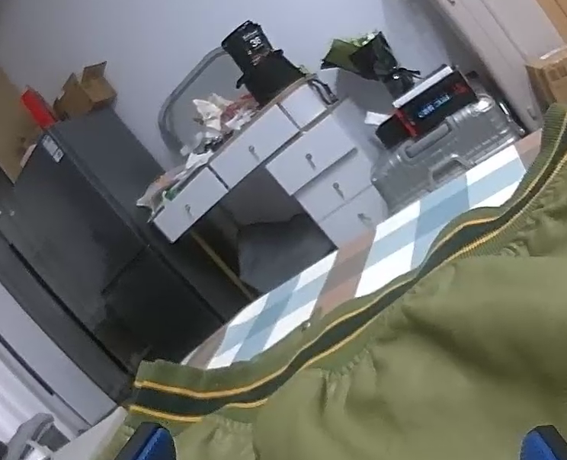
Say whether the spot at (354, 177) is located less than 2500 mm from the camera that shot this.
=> yes
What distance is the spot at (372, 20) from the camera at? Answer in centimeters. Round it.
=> It's roughly 175 cm from the lens.
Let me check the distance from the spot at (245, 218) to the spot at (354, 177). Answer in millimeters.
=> My estimate is 703 mm.
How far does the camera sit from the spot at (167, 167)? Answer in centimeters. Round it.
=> 232 cm.
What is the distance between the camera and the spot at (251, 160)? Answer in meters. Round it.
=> It's about 1.77 m away.
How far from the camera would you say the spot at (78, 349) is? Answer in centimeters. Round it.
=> 256 cm.
